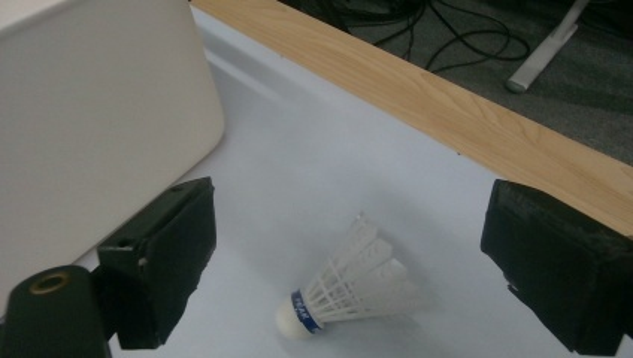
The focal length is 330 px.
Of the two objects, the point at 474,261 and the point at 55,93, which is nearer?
the point at 55,93

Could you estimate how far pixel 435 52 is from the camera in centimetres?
132.2

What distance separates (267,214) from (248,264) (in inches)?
1.56

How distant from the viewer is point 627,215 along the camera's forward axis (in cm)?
25.5

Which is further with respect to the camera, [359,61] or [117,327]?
[359,61]

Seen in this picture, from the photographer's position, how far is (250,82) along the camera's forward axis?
12.51 inches

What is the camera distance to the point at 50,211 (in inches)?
6.96

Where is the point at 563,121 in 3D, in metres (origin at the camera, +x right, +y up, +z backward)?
(0.851, 0.196, -1.106)

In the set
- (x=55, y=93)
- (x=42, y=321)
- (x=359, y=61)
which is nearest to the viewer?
(x=42, y=321)

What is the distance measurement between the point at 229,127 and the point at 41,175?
146 mm

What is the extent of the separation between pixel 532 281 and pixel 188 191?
0.084m

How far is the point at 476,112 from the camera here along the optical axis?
318 millimetres

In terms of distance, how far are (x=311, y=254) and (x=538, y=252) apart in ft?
0.540

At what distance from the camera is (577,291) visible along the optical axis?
63mm

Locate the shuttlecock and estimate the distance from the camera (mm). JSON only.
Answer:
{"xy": [344, 293], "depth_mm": 172}

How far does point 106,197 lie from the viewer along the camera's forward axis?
0.202 metres

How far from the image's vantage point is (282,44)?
1.261 feet

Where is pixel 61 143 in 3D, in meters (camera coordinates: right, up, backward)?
(-0.126, 0.017, -0.160)
